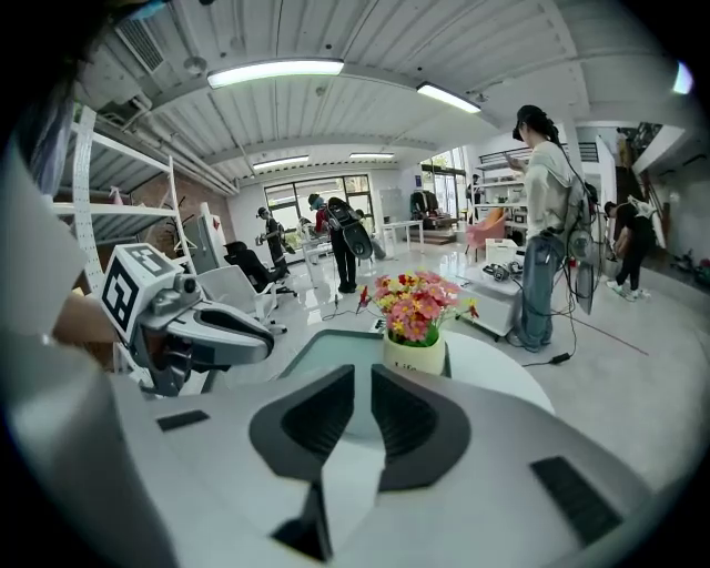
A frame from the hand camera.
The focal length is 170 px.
- What's the depth to pixel (219, 180)?
- Roughly 2.63 m from the viewpoint.
- Can you see whether pixel (351, 233) or pixel (241, 233) is farther from the camera?
- pixel (241, 233)
- I want to know how far pixel (351, 270) is from the camera.
- I'd estimate 2.30 m.
- Is pixel (283, 364) nearer than 0.8 m to the camera or not?
- no
- Tell me if pixel (234, 180) is nearer to the camera than 8.3 m.
- yes
